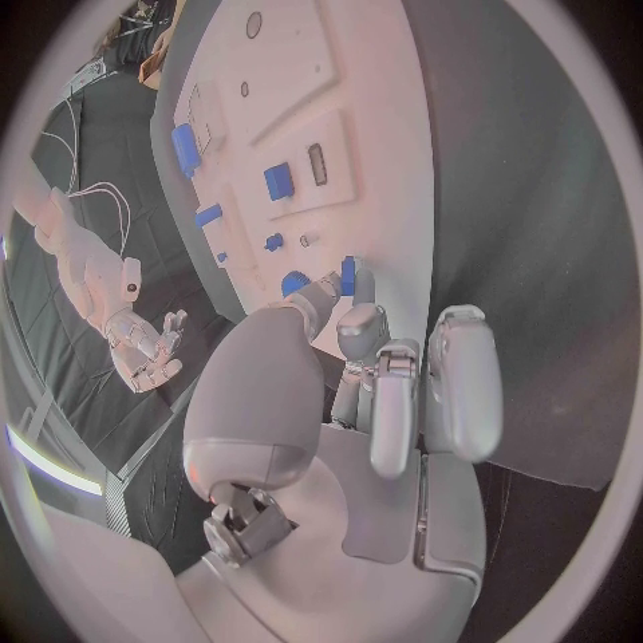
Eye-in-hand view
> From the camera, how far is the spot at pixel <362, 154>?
9.8 cm.
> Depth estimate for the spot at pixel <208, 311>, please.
105.9 cm.
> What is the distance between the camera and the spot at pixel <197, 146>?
17.7 cm.
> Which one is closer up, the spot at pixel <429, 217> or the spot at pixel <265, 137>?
The spot at pixel <429, 217>.
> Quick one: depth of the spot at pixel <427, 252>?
10.8 cm.
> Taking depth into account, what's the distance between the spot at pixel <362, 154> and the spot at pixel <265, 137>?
9.4 cm.
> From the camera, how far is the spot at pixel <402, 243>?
11.6 cm.
